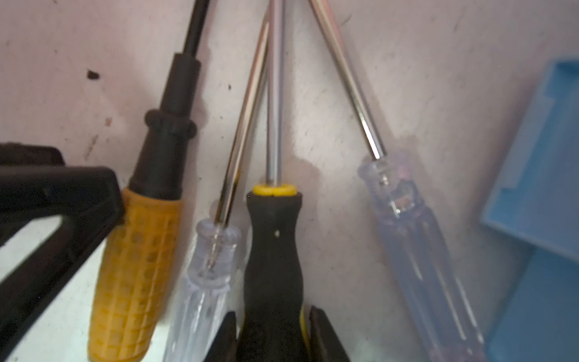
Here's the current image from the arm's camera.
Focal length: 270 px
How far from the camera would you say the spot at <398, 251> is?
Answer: 9.2 centimetres.
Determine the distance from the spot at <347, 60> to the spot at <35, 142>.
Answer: 11.6 centimetres.
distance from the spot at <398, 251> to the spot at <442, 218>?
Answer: 1.8 centimetres.
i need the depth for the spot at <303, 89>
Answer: 8.9 centimetres.
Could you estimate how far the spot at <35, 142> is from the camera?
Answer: 9.4 centimetres.
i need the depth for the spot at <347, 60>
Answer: 8.7 centimetres.
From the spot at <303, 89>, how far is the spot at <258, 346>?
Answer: 7.4 centimetres.
